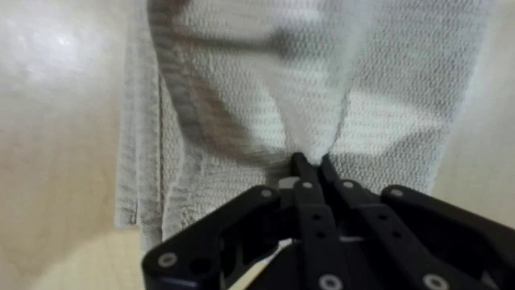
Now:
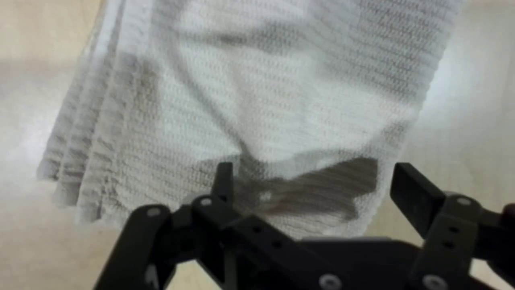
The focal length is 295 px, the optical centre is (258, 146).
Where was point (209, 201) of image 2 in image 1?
on the gripper
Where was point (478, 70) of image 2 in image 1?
out of view
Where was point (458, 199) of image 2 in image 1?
on the gripper
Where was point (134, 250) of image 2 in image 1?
on the gripper
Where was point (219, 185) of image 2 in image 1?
on the gripper
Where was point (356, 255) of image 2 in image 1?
on the gripper
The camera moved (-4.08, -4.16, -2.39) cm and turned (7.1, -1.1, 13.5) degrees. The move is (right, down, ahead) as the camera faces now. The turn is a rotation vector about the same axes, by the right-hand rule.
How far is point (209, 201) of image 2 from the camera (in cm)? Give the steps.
Same point in image 1: it moves with the camera, so can't triangulate
Depth: about 11.7 cm
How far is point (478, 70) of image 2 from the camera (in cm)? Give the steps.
Same point in image 1: out of view, so can't triangulate
Depth: about 18.5 cm
